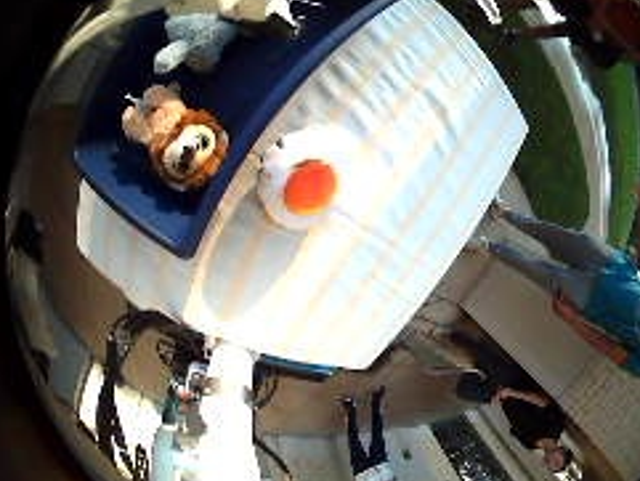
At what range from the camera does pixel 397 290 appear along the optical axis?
361mm

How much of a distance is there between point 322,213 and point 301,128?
0.386 feet

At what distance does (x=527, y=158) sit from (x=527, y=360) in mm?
1638

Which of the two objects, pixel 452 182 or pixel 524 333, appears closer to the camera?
pixel 452 182

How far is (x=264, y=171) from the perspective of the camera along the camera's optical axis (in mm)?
210

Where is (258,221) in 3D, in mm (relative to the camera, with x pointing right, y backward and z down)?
(-86, -283, -25)

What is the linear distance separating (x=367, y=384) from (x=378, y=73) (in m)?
2.401

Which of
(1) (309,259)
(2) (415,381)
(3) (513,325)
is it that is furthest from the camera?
(2) (415,381)

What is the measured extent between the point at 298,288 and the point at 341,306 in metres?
0.088

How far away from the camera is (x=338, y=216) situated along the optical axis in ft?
0.960

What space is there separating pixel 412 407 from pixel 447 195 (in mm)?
3594

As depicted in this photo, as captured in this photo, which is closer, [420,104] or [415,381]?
[420,104]

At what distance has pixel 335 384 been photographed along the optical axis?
172.2 centimetres

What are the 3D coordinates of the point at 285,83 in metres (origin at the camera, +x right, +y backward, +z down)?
(-0.036, -0.140, -0.128)

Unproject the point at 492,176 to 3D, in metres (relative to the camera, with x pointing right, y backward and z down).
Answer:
(0.338, -0.289, -0.130)

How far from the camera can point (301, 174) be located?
0.668 ft

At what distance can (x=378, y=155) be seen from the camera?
26.3cm

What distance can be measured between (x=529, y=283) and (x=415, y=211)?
64.42 inches

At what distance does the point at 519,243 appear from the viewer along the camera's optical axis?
1.237m

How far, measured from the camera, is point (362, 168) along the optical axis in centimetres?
26.9

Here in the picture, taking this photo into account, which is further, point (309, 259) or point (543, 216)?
point (543, 216)

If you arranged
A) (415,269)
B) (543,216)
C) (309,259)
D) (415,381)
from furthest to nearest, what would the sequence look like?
(415,381)
(543,216)
(415,269)
(309,259)

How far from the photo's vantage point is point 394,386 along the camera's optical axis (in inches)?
75.79
